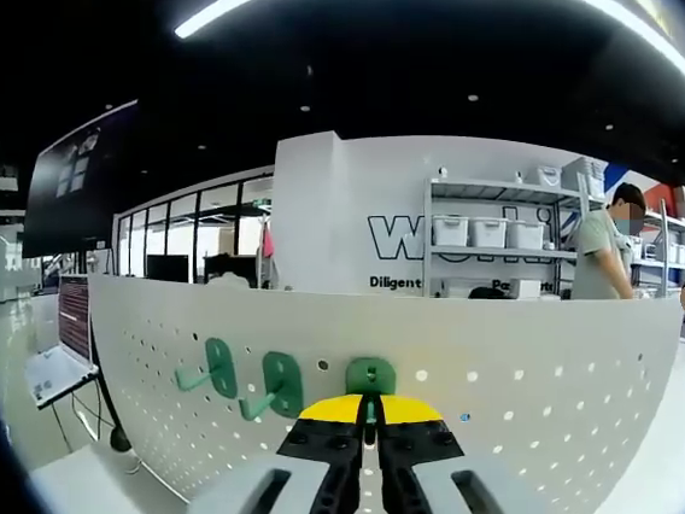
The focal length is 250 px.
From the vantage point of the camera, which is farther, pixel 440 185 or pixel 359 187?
pixel 359 187

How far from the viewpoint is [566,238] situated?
1.958 metres

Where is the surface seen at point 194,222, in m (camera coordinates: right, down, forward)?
(-2.732, -0.669, 4.122)

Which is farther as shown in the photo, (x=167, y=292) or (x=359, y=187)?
(x=359, y=187)

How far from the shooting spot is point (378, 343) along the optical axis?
0.116 metres

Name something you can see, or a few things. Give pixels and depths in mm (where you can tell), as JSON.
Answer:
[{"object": "person", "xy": [604, 253]}, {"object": "pegboard", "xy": [545, 364], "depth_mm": 90}]

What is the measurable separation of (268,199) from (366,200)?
5.392 ft

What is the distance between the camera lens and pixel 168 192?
14.320ft

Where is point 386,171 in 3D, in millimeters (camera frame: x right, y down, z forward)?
(459, -923, 2622)

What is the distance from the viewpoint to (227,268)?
301.6 cm

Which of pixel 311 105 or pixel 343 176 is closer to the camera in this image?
pixel 311 105

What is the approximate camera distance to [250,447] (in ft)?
0.474

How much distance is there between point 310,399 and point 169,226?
18.677ft

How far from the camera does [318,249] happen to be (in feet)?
8.602

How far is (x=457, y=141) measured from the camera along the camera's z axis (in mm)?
2415

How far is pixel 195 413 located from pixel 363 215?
2598 millimetres

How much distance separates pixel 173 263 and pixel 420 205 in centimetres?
281.8

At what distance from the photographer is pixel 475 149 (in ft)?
7.724
